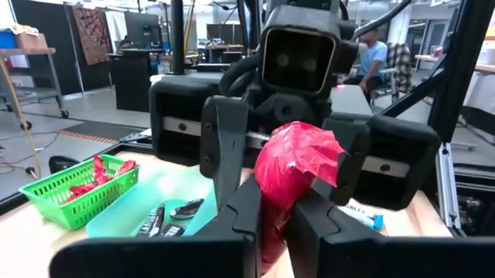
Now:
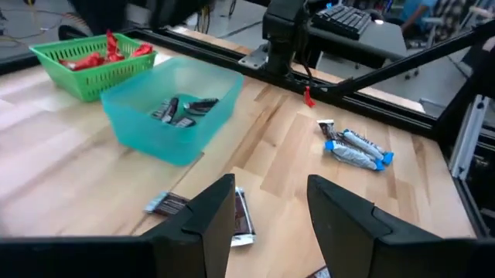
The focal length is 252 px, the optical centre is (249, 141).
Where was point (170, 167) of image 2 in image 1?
out of view
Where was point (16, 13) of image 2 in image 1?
[13, 140]
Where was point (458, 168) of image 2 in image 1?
[449, 216]
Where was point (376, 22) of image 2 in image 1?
[338, 87]
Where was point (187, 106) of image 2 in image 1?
[174, 213]
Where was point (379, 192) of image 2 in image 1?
hidden
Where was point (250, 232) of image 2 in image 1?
out of view
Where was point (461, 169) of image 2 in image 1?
[452, 216]
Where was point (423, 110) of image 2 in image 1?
hidden
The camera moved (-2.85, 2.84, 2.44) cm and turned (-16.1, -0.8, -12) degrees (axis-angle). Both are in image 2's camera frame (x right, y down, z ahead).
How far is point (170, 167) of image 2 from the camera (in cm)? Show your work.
Match in image 1: out of view, so can't triangulate
Estimated depth ~ 31.2 cm
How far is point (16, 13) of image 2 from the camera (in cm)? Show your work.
Match in image 1: (13, 140)
Lens distortion: small
Without the rotation = (13, 140) rotated by (16.1, 0.8, 12) degrees = (16, 15)
Disparity in y = 15 - 13 = 2 px, too small to triangulate
Estimated depth ~ 274.0 cm
